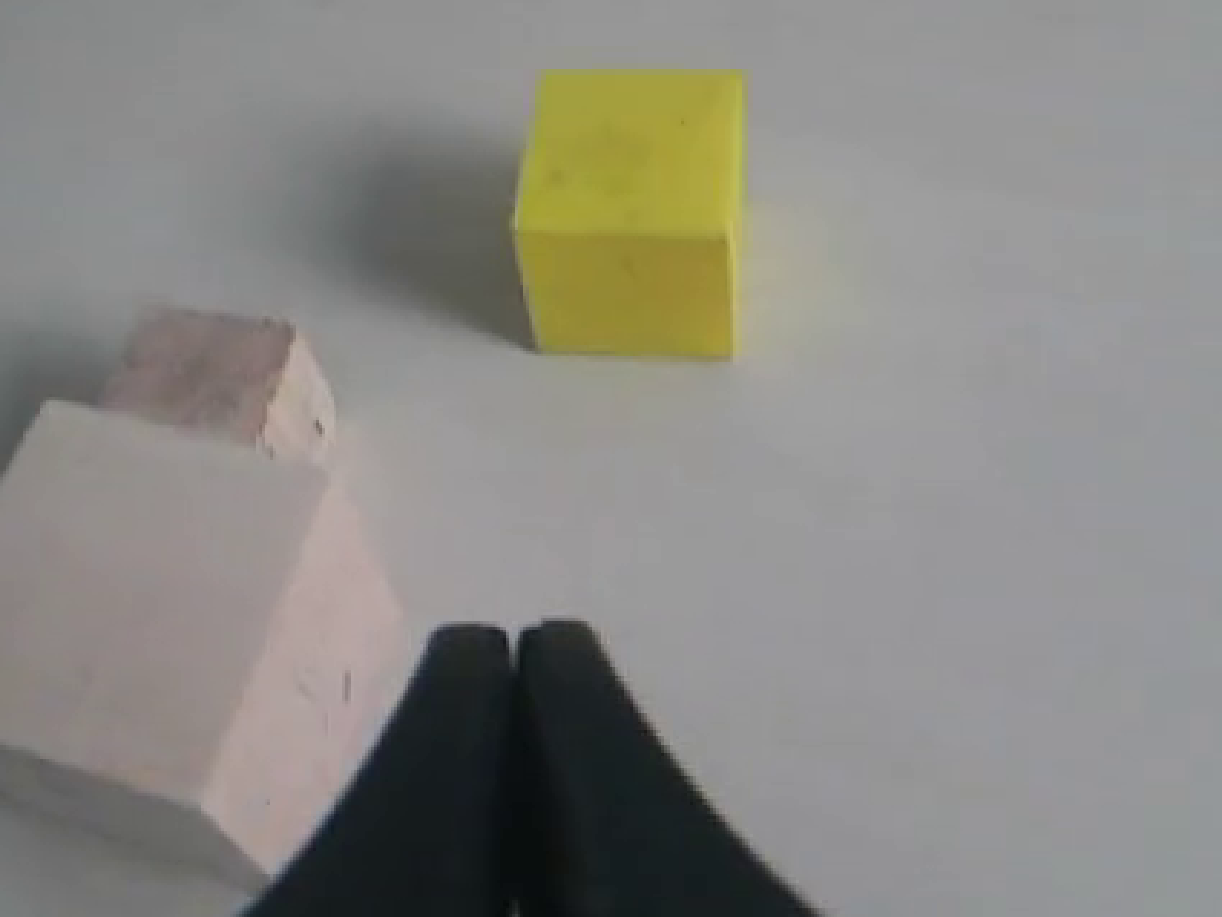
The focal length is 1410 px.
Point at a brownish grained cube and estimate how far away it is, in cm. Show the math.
Position in the image: (219, 383)
Opposite edges: (126, 345), (334, 404)
Apparent size = √((334 - 126)² + (404 - 345)²) = 216 px
Real size ≈ 6.2 cm
Distance from the camera = focal length · real size / apparent size = 1410 · 6.2 / 216 = 40.5 cm
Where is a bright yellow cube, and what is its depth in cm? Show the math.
Position in the image: (636, 211)
Opposite edges: (628, 70), (628, 355)
Apparent size = 355 - 70 = 285 px
Real size ≈ 8.5 cm
Distance from the camera = focal length · real size / apparent size = 1410 · 8.5 / 285 = 42.1 cm
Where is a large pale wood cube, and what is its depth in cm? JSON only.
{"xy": [133, 616], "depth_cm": 31.8}
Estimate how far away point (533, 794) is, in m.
0.09
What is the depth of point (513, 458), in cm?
42.1
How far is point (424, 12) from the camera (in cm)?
53.5
